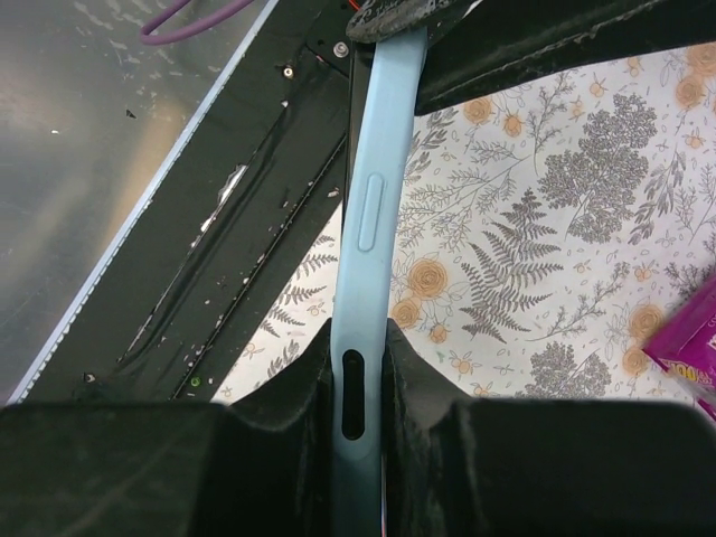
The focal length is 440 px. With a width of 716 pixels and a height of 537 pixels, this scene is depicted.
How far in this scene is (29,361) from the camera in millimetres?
421

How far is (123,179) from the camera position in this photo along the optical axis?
414 millimetres

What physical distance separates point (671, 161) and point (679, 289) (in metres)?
0.132

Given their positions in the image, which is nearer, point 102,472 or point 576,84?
point 102,472

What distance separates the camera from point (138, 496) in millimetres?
30

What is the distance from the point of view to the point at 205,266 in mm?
425

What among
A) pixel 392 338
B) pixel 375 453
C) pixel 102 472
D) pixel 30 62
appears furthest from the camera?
pixel 30 62

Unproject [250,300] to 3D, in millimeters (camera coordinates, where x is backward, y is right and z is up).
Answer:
(-433, -111, -27)

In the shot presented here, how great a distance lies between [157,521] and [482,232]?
435 millimetres

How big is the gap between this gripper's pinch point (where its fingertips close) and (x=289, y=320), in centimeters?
29.4

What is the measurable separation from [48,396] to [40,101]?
0.925ft

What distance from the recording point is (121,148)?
412mm

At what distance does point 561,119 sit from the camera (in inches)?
17.13

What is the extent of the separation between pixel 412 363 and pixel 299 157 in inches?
14.00

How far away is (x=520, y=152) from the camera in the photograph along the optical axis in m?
0.435

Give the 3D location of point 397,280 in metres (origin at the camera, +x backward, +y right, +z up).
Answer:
(-0.437, 0.035, -0.007)

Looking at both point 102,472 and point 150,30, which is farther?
point 150,30

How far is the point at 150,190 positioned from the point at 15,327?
186 millimetres

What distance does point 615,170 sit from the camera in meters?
0.442

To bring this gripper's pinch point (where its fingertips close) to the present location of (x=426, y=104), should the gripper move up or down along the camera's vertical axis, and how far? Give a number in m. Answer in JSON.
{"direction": "up", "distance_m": 0.062}

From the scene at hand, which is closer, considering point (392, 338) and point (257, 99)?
point (392, 338)

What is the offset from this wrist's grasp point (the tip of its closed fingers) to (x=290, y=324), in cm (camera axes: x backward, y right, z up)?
(-28.5, -6.9, -3.2)

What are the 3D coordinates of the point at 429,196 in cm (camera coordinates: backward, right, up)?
(-43.3, 6.6, 7.6)

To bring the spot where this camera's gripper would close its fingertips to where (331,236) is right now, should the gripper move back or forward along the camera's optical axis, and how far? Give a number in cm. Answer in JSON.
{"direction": "forward", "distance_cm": 28.1}

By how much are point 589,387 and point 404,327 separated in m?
0.207

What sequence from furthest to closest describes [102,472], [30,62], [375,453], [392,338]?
[30,62], [392,338], [375,453], [102,472]

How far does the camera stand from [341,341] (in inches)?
3.83
